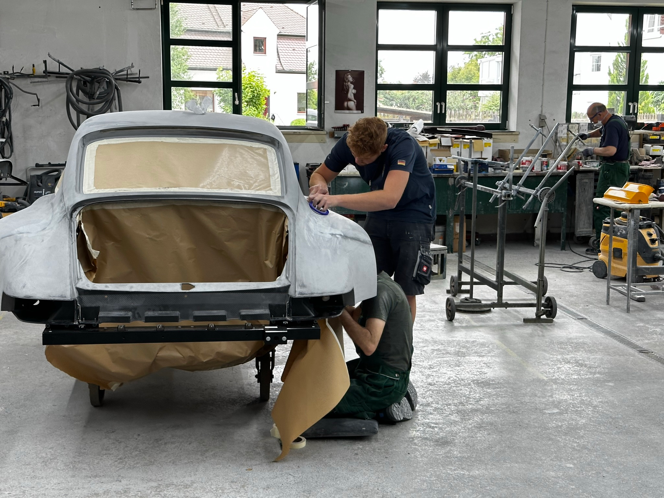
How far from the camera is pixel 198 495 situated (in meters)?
2.87

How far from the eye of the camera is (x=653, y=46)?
10477 mm

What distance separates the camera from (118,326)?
2953 millimetres

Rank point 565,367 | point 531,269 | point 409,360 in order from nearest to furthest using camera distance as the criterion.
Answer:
point 409,360
point 565,367
point 531,269

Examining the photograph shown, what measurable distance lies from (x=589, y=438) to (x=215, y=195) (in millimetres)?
2263

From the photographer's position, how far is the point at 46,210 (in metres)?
3.24

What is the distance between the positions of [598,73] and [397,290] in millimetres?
8347

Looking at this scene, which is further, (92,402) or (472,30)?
(472,30)

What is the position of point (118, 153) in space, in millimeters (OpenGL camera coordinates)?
(-1071, 481, -3398)

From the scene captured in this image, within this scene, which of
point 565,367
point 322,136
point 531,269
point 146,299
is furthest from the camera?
point 322,136

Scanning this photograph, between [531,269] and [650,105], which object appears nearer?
[531,269]

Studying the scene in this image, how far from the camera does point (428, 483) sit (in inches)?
119

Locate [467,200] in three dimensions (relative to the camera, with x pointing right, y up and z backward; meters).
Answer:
(1.80, 0.64, -8.99)

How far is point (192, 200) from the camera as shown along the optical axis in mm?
3119

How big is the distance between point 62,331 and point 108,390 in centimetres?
129

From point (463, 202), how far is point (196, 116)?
3.30 m

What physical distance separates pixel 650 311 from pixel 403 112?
5159 mm

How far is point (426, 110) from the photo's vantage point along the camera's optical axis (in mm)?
10273

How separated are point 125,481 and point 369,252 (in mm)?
1505

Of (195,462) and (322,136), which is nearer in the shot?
(195,462)

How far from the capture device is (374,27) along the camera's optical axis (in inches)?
376

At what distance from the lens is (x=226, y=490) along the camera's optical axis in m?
2.91

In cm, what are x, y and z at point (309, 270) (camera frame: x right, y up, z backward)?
(-10, -10, -306)
